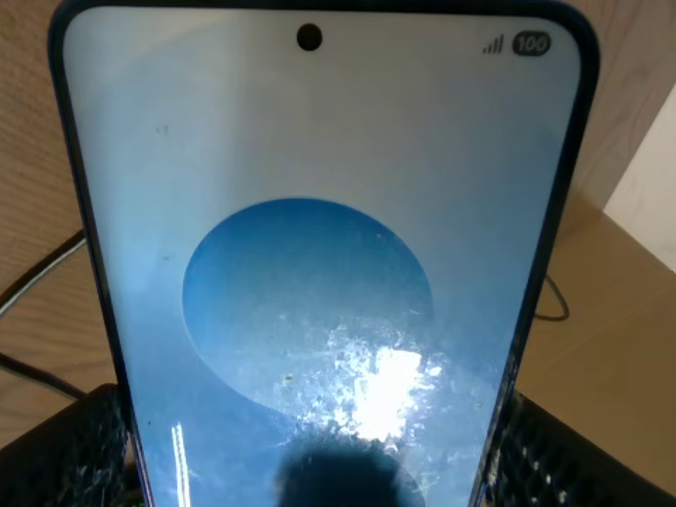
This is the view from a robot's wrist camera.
(1) Camera distance of the phone at (x=313, y=254)? I need it in m.
Solution: ~0.071 meters
(2) quick check: the spot at pixel (x=673, y=209) or the spot at pixel (x=641, y=327) closer to cam?
Solution: The spot at pixel (x=673, y=209)
(3) The spot at pixel (x=364, y=40) — depth? I need it in m.
Solution: ~0.059 meters
(4) I'd like the distance from the camera to the spot at pixel (x=142, y=259). I need it in m.
Solution: ~0.071 meters
(5) Which of these is closer to the viewer: the spot at pixel (x=203, y=385) or the spot at pixel (x=671, y=390)?
Solution: The spot at pixel (x=203, y=385)
(6) Quick one: depth of the spot at pixel (x=487, y=333)? I need it in m.
Solution: ~0.077 meters
(7) distance from the spot at pixel (x=673, y=209) to the phone at (x=313, y=254)? I need it in m.
Solution: ~0.817 meters
(8) How far is the spot at pixel (x=671, y=390) to the spot at pixel (x=641, y=327)? I need it in m.
Solution: ~0.110 meters
